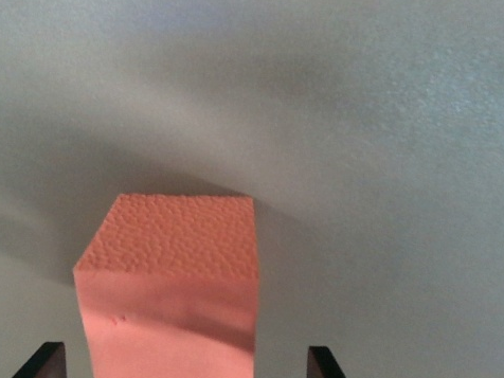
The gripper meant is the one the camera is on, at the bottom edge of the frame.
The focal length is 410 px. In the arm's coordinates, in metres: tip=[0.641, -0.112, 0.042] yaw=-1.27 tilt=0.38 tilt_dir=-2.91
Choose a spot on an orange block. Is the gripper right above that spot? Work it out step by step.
Orange block: at (165, 273)
Spot straight below the gripper: (187, 367)
Offset right in the picture ≈ -0.003 m
Offset up in the picture ≈ 0.053 m
Picture right, in the arm's axes = (cos(yaw), sin(yaw)) = (cos(-1.27), sin(-1.27)) = (0.296, -0.955)
Picture up, in the arm's axes = (-sin(yaw), cos(yaw)) = (0.955, 0.296)
Move = offset right · picture right + offset up · picture up = -0.003 · (0.296, -0.955) + 0.053 · (0.955, 0.296) = (0.050, 0.019) m
Target = tip + move = (0.641, -0.112) + (0.050, 0.019) = (0.691, -0.093) m
Length of the move = √(0.050² + 0.019²) = 0.053 m
Lined up (within 0.02 m)? 0.053 ≥ 0.02, so no
